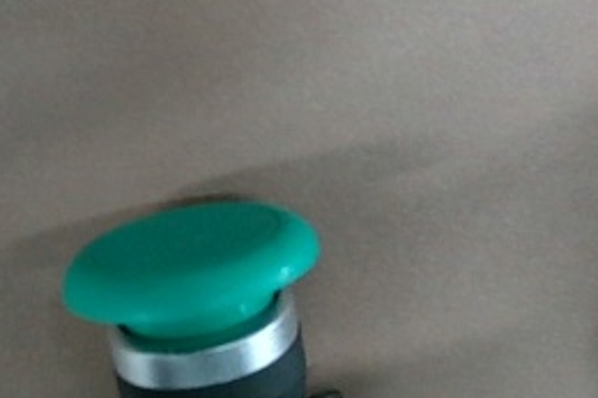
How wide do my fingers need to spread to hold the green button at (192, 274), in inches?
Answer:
1.3 in
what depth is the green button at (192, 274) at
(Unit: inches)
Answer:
Its depth is about 5.0 in.
